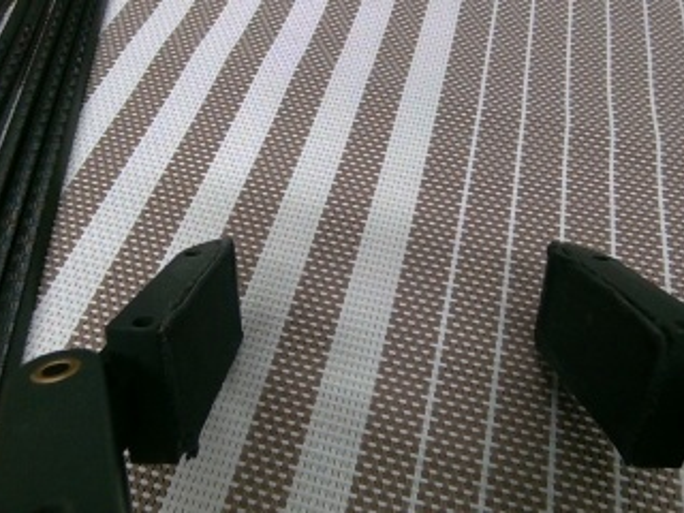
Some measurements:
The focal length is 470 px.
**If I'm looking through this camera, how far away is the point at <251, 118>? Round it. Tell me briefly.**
About 14 cm.

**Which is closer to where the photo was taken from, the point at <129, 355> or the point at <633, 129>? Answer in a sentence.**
The point at <129, 355> is nearer.

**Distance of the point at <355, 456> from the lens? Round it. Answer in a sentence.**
I'd estimate 9 cm.

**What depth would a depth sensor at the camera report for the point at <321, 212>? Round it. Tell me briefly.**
12 cm from the camera.

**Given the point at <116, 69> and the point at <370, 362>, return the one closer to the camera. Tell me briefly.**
the point at <370, 362>

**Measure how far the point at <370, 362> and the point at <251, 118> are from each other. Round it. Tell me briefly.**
Estimated: 8 cm.

